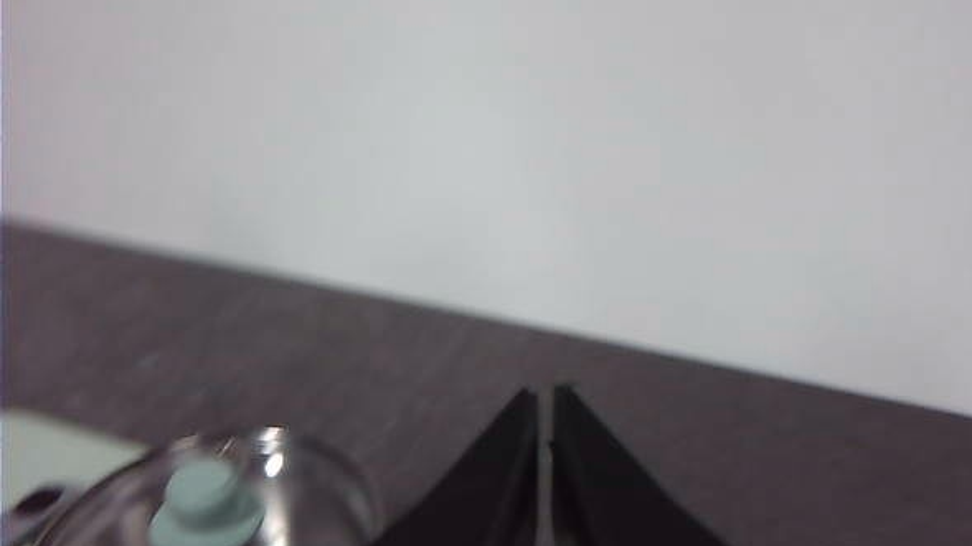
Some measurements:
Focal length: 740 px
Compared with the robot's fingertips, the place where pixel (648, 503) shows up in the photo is lower.
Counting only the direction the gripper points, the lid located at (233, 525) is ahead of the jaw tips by 16.6 centimetres.
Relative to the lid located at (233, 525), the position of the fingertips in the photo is higher.
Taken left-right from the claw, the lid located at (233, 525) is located 14.1 centimetres to the left.
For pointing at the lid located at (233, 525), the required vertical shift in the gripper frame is down.
